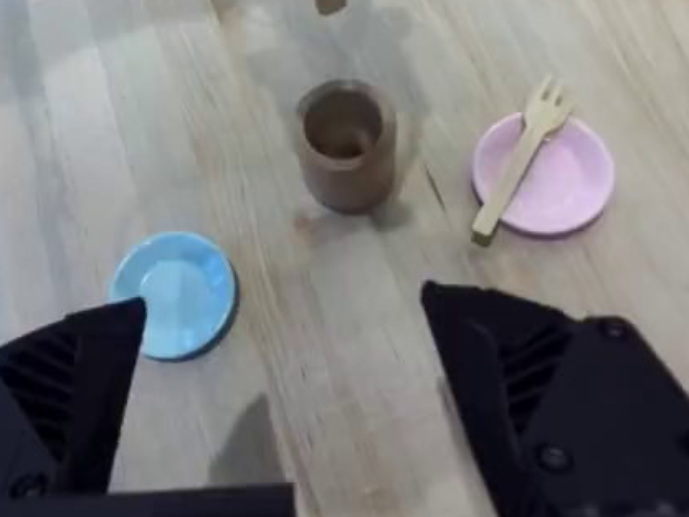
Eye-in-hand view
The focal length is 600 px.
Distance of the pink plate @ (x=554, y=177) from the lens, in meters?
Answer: About 0.373 meters.
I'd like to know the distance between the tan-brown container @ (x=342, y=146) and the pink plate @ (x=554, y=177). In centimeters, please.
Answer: Estimated: 12.7 centimeters.
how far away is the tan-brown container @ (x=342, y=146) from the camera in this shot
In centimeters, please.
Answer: Approximately 38.2 centimeters.
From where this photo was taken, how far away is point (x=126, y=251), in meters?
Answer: Around 0.379 meters.
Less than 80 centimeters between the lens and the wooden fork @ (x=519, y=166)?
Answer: Yes
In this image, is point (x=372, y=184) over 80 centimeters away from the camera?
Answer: No
